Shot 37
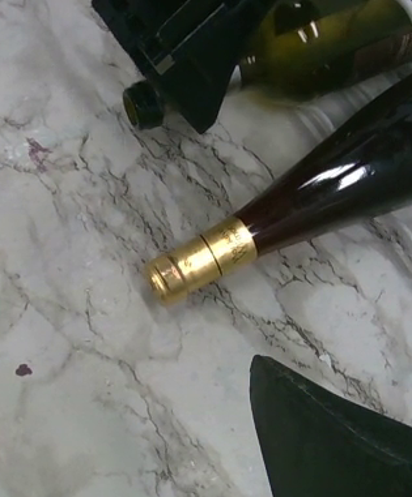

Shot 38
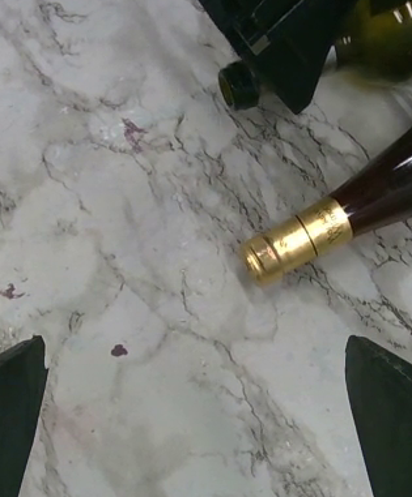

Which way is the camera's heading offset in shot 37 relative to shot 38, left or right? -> right
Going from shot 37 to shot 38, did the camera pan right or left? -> left
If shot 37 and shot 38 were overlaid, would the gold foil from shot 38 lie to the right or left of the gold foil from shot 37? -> right
